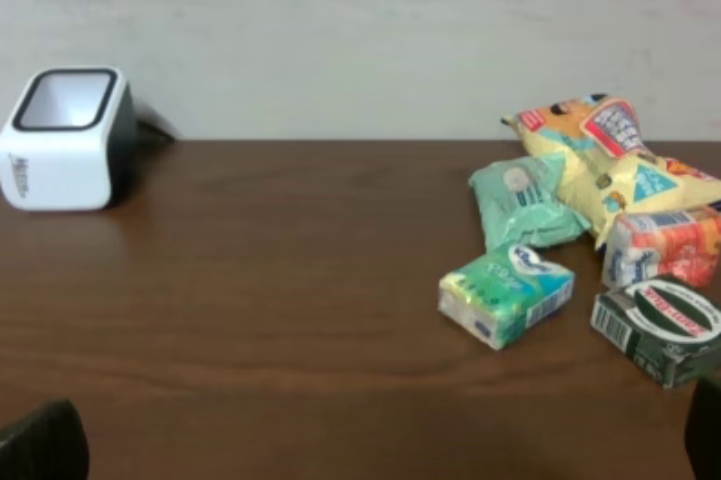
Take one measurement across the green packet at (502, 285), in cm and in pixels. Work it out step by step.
True span ≈ 5.3 cm
Opposite edges: (481, 256), (531, 325)
Apparent span = sqrt((531 - 481)^2 + (325 - 256)^2) = 85 px
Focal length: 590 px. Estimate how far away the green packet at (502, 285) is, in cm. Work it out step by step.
Depth = focal length * true span / apparent span = 590 * 5.3 / 85 = 36.8 cm
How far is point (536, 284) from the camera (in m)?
0.36
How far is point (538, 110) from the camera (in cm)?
54.4
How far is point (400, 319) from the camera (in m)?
0.38
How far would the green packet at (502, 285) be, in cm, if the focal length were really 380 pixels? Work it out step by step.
Depth = focal length * true span / apparent span = 380 * 5.3 / 85 = 23.7 cm
